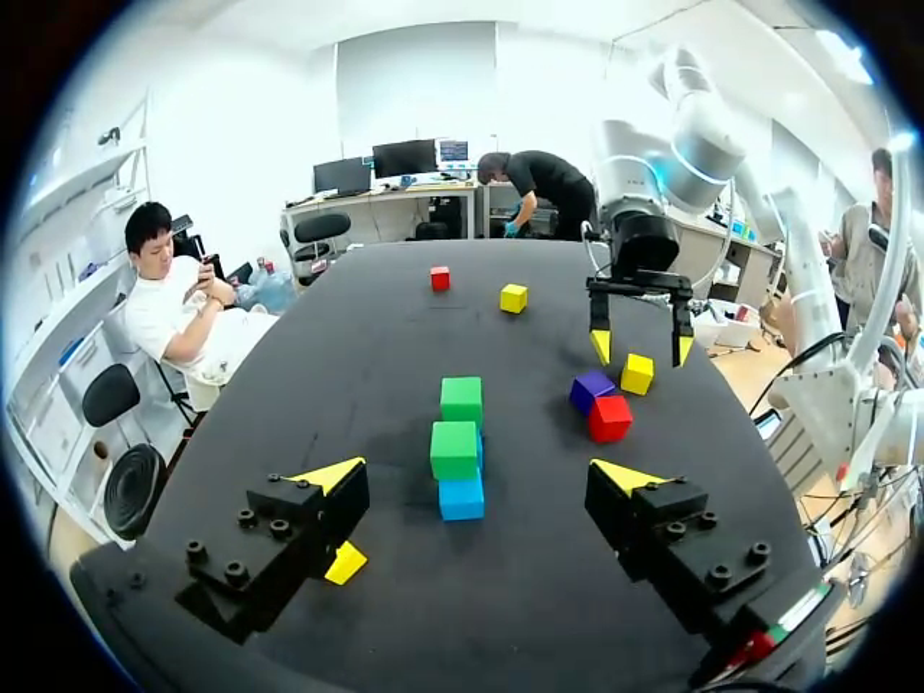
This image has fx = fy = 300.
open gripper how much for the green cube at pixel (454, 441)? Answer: 2.9 cm.
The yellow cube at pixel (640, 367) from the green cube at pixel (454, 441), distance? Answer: 21.9 cm.
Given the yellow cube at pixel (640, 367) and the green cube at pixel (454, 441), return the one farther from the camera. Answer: The yellow cube.
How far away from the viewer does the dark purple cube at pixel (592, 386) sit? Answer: 27.2 cm.
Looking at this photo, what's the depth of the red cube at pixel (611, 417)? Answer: 24.0 cm.
